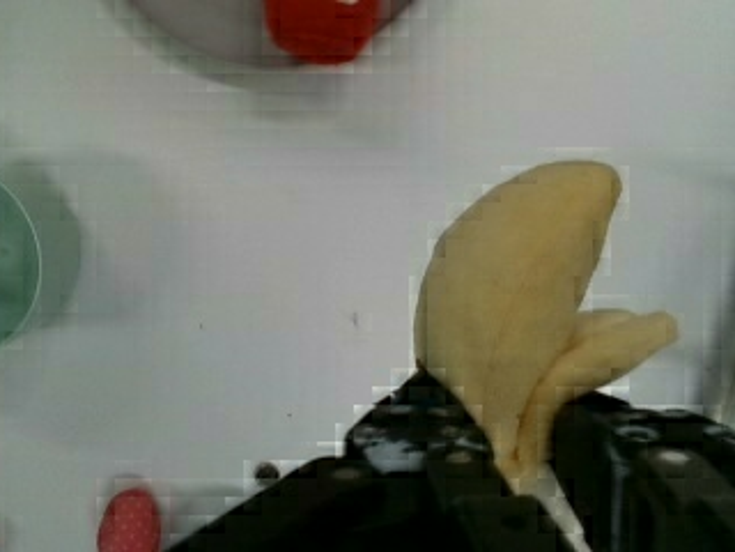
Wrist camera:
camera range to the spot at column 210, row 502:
46 centimeters
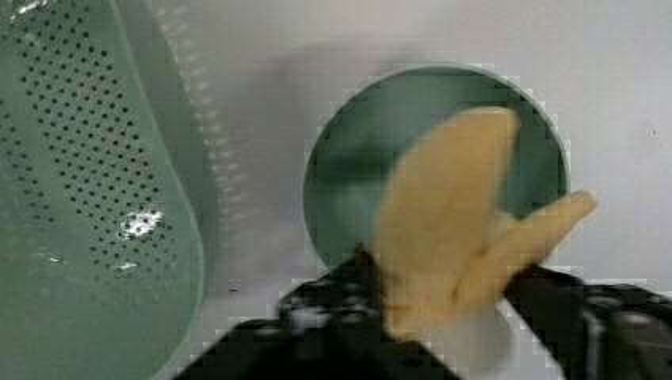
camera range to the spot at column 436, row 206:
15 centimeters
